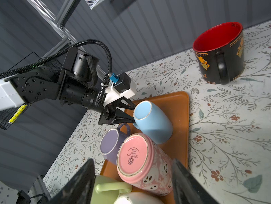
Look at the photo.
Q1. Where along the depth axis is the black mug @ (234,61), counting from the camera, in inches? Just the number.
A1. 11.1

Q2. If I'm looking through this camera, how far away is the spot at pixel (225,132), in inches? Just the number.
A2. 10.1

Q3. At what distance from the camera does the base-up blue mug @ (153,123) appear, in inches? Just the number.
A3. 11.0

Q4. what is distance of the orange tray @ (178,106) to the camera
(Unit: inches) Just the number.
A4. 14.4

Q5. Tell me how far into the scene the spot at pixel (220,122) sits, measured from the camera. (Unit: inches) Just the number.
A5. 10.8

